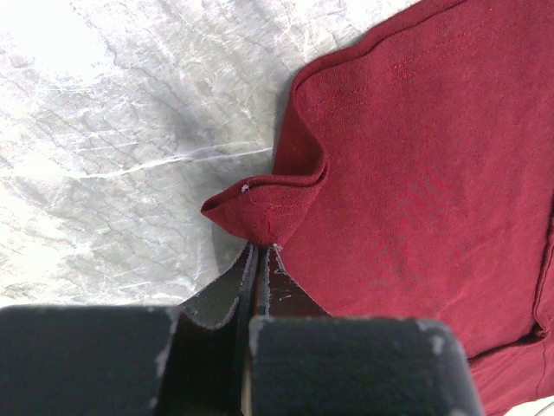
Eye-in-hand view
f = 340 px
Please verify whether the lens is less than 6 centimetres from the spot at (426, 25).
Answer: No
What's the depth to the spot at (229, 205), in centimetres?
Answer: 14.4 centimetres
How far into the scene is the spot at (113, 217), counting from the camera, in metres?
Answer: 0.156 metres
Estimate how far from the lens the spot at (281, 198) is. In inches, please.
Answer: 5.7 inches
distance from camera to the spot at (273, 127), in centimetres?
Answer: 15.5 centimetres
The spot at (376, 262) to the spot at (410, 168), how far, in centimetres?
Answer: 6.8 centimetres
